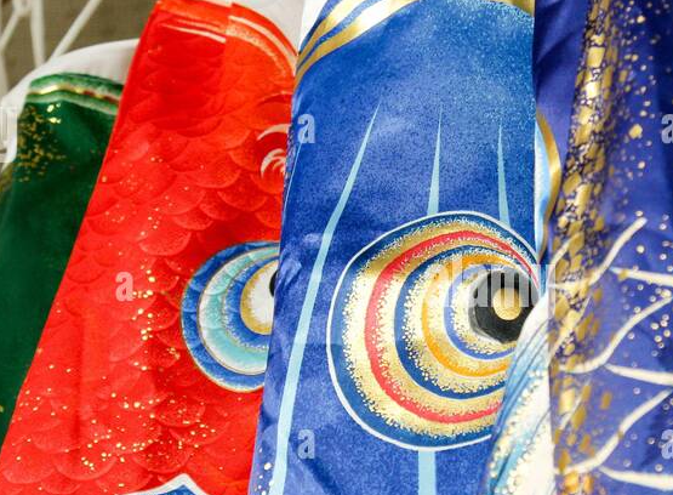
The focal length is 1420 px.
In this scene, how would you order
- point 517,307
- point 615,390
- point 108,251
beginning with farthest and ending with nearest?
point 108,251 → point 517,307 → point 615,390

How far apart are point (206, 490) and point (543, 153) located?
0.95 feet

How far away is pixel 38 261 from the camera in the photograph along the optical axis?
2.81 feet

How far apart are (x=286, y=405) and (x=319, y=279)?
0.06 metres

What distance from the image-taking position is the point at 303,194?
24.1 inches

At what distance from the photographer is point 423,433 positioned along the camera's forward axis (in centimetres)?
58

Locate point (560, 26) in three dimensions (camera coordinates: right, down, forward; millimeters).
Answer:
(83, -81, 524)

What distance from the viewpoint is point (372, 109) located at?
62 centimetres

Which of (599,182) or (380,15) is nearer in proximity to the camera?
(599,182)

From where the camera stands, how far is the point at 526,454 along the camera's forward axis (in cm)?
47

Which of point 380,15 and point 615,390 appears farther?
point 380,15

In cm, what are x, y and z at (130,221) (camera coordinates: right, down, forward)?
(-11, -1, 77)

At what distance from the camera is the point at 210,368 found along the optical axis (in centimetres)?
74

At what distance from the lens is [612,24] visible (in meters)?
0.47

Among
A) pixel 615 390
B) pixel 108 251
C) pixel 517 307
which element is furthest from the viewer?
pixel 108 251

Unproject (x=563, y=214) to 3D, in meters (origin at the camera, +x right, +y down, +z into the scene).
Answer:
(0.08, -0.01, 0.47)

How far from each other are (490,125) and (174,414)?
229mm

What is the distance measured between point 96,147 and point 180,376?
21 cm

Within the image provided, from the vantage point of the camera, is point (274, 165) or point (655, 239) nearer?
point (655, 239)

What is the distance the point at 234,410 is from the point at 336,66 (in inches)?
7.6

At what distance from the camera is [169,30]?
0.81 m

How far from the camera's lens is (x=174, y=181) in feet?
2.53
